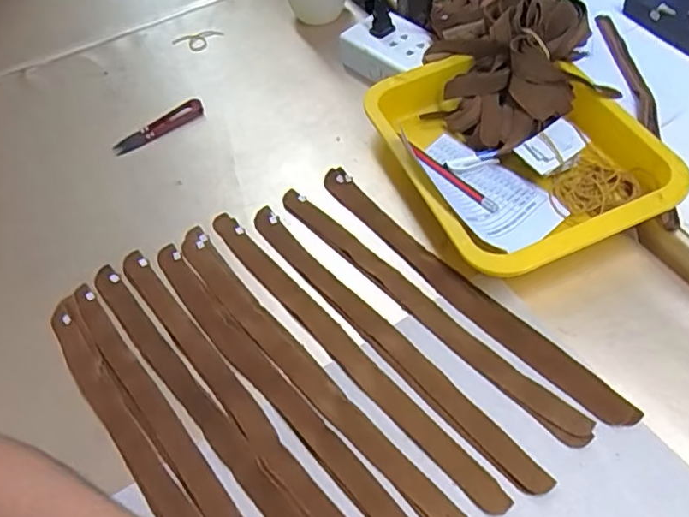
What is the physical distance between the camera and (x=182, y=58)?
27.23 inches

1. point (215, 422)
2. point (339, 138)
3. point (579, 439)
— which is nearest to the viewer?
point (579, 439)

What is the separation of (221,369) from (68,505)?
0.590ft

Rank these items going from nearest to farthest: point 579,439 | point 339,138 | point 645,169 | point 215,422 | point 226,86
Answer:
point 579,439, point 215,422, point 645,169, point 339,138, point 226,86

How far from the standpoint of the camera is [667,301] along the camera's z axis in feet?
1.399

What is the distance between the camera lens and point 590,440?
36.8cm

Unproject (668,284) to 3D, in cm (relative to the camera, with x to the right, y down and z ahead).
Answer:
(25.5, 2.1, 43.7)

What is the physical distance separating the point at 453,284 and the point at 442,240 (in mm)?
49

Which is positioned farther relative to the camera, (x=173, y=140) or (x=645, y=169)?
(x=173, y=140)

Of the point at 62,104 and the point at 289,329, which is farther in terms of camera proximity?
the point at 62,104

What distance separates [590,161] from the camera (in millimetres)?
498

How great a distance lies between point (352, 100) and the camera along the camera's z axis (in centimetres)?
61.1

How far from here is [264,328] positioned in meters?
0.450

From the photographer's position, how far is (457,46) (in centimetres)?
57.5

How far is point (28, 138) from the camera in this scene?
0.651 meters

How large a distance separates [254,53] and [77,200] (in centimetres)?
26.0

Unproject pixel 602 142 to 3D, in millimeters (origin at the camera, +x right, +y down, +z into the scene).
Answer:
(233, -105, 506)

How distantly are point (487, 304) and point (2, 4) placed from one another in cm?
80.8

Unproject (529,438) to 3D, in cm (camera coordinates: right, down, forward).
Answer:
(12.2, 11.9, 37.4)

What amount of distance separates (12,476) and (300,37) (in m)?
0.563

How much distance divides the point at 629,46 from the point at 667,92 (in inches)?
3.07

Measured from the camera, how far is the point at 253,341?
44.2cm

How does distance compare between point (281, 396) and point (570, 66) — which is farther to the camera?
point (570, 66)
